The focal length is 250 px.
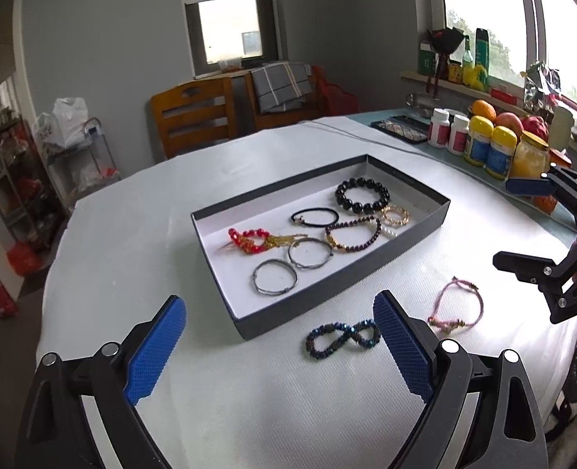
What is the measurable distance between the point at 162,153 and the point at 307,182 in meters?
1.135

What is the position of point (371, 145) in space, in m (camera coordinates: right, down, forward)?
(0.190, -0.200, 0.516)

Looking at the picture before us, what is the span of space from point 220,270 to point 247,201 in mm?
101

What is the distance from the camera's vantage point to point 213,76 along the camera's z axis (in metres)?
1.041

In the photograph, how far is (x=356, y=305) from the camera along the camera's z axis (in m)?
0.227

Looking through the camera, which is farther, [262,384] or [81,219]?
[81,219]

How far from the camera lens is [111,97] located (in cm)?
83.8

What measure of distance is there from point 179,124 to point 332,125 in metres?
0.828

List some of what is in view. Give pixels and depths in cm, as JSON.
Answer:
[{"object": "table", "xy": [240, 406], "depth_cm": 16.1}, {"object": "box", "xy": [422, 236], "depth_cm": 27.6}]

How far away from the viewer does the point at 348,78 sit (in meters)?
1.188

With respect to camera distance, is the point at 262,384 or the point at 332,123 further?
the point at 332,123

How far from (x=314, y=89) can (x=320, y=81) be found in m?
0.053

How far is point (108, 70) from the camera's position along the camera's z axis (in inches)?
29.89

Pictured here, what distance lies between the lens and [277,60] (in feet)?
3.973

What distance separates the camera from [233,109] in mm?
1090

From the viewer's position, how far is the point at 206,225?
309 mm

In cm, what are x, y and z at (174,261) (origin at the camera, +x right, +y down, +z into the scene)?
(-14.3, 3.5, 28.8)

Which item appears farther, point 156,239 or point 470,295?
point 156,239
